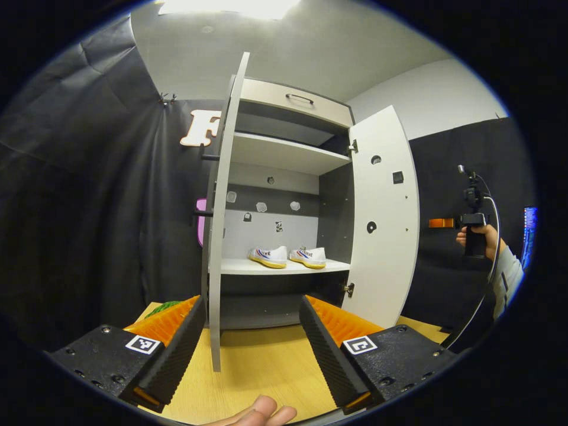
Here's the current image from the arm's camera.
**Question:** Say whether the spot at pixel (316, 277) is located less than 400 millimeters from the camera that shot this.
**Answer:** Nope

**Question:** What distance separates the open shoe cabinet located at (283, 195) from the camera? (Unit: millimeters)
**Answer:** 815

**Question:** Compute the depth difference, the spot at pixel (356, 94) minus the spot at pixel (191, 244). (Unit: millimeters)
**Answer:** 733

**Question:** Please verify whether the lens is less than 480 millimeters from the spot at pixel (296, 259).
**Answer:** Nope

